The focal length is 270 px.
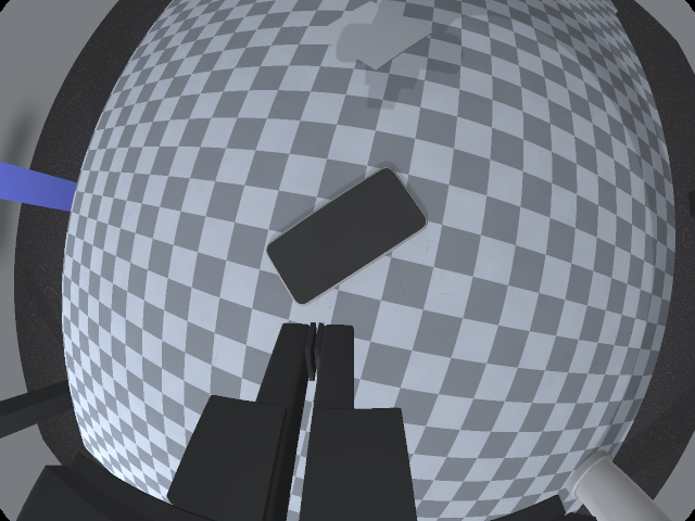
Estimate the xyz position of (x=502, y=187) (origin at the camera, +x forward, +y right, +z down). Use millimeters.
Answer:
(232, 158, -75)

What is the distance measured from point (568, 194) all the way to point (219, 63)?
0.480 metres

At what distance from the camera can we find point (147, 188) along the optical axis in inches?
10.91

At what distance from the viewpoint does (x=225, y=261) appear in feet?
0.854

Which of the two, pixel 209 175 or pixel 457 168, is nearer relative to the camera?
pixel 457 168

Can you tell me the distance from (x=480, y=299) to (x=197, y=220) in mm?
311

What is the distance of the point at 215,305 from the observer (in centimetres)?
26.1

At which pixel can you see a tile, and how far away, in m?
(374,34), 0.247 m

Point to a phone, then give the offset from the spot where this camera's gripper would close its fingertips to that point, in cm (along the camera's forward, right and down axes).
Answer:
[345, 236], offset (14.4, 0.9, -5.1)

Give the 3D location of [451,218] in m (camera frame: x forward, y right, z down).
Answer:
(0.238, 0.099, -0.040)

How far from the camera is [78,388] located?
29.9 centimetres

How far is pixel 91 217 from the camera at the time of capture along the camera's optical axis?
29.3cm

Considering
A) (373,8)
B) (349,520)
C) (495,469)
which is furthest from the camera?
(373,8)

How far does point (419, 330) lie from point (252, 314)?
0.546 feet

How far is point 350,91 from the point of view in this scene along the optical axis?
25.1cm

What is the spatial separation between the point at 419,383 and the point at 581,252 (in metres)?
0.235

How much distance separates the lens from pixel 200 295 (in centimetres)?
26.3

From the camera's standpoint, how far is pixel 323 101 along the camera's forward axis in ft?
0.832

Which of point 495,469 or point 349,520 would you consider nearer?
point 349,520
